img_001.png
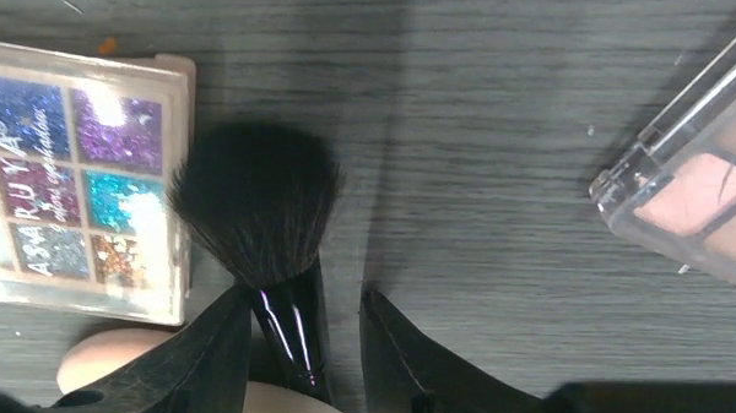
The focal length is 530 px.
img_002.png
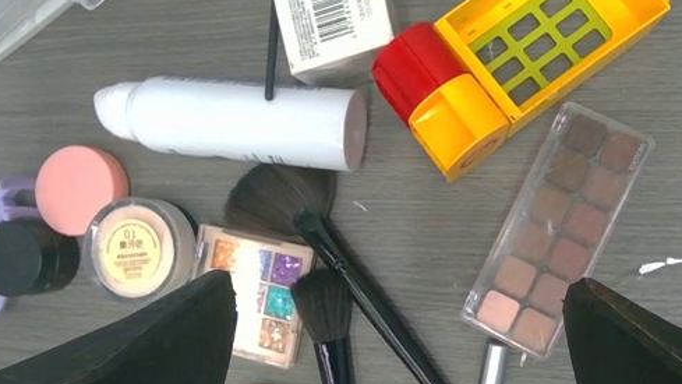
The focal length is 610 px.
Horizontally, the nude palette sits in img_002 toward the right.
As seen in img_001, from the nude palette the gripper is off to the right.
